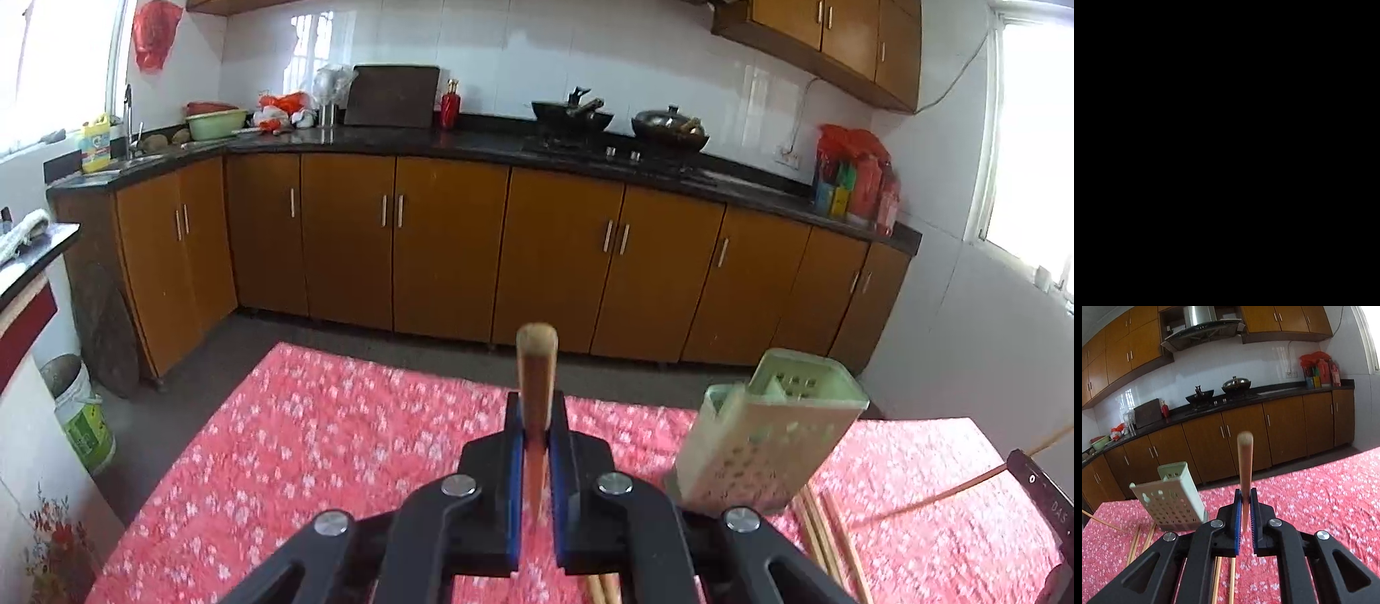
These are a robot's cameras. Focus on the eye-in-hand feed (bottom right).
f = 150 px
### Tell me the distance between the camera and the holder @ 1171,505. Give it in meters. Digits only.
0.28

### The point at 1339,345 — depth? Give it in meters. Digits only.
1.15

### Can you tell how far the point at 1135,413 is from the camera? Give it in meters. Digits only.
1.73

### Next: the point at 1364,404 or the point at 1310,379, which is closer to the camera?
point at 1364,404

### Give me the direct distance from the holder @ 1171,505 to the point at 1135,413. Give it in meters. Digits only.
1.97

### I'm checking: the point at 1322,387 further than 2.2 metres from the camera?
No

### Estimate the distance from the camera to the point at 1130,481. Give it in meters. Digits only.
1.55

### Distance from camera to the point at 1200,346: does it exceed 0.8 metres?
Yes

